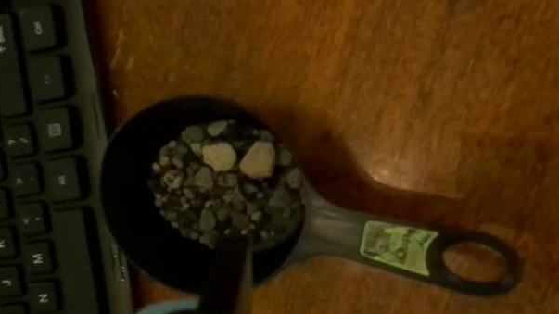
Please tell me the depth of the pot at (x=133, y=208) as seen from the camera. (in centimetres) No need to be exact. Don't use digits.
thirty centimetres
